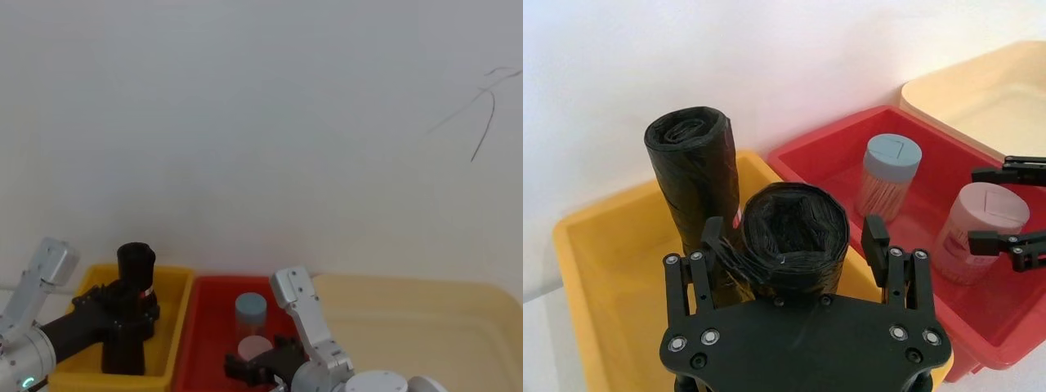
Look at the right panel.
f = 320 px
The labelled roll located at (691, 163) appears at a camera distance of 0.176 meters.
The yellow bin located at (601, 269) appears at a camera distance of 0.273 meters.
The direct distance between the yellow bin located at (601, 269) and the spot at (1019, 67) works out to 0.697 meters.
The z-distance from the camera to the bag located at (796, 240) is 0.145 meters.
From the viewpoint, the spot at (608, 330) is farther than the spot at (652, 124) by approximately 0.038 meters.
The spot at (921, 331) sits 0.110 meters from the camera.
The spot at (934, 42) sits 0.425 meters from the camera.
